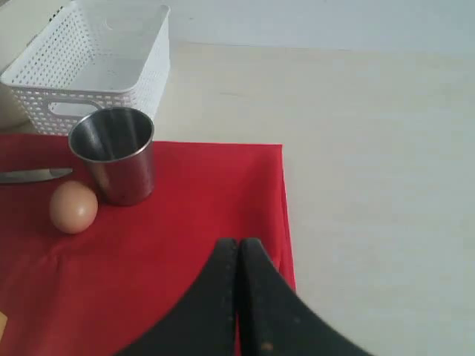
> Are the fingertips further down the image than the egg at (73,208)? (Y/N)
Y.
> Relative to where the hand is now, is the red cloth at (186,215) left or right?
left
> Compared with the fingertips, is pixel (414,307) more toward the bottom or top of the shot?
Bottom.
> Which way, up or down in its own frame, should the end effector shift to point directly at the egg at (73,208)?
down
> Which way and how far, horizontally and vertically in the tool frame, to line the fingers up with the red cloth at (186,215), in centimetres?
4.7 to the left, then 10.8 down
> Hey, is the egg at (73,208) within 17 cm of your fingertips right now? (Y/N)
N.
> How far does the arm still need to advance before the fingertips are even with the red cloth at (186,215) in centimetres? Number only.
23.1
